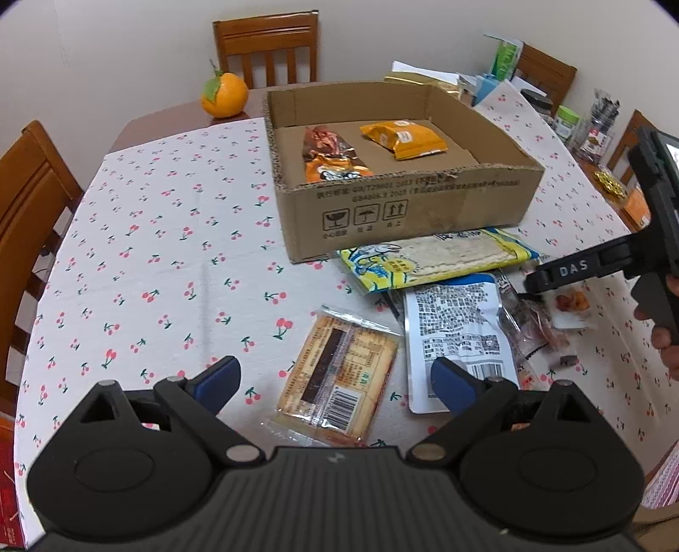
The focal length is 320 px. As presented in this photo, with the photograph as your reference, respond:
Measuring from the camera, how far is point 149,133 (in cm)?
44.7

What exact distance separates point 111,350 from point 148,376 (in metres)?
0.048

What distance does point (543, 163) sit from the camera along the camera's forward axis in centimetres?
41.8

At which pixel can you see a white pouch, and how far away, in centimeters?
(458, 322), 20.2 centimeters

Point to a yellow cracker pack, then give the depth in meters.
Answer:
(437,257), 0.240 meters

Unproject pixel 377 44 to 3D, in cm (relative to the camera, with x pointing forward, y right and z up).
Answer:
(104.7, 17.7, 102.0)

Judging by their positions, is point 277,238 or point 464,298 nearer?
point 464,298

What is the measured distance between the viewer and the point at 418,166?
32.9 cm

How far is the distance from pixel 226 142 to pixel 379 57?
1101mm

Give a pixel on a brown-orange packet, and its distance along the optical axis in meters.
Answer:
(329, 156), 0.296 meters

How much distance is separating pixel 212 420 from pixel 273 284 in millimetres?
189

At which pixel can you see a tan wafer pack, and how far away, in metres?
(339, 374), 0.191 metres

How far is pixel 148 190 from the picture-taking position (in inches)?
13.29

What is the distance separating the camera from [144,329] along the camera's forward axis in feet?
0.736

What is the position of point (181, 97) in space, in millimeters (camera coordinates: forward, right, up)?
(1014, -629, 765)

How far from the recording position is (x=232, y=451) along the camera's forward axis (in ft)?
0.198

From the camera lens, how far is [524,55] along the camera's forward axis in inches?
40.71

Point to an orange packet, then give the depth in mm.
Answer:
(403,138), 328 mm

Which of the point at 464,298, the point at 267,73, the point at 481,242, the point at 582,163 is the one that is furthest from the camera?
the point at 267,73

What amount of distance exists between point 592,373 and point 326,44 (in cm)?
135.4

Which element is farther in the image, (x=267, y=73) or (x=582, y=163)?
(x=267, y=73)

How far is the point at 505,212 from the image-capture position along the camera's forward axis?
282 mm

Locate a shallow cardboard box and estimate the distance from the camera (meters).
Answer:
(424,212), 0.255 meters
